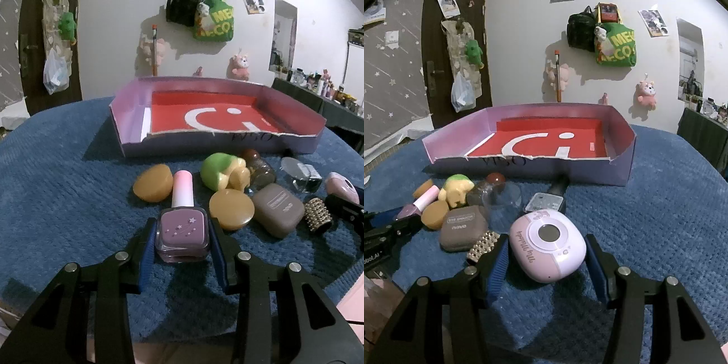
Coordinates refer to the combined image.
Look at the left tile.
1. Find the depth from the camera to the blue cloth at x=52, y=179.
16.9 cm
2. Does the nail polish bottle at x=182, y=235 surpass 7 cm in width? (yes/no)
no
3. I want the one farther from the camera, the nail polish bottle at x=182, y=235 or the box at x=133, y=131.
the box
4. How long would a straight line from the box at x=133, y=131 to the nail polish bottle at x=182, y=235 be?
20.2 cm
